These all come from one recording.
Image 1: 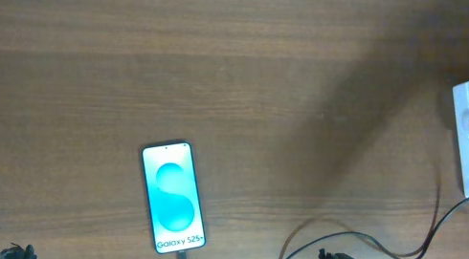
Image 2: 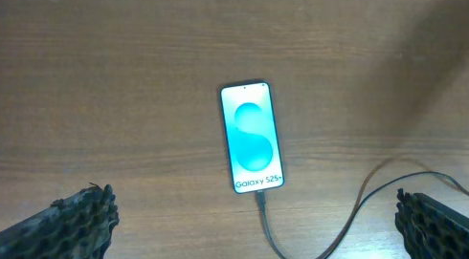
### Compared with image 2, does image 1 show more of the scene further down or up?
up

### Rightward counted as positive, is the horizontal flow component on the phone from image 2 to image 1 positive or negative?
negative

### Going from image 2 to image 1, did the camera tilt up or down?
up

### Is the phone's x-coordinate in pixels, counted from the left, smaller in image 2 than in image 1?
no

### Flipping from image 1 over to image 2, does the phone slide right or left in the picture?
right

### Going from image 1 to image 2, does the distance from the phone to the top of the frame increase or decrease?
decrease

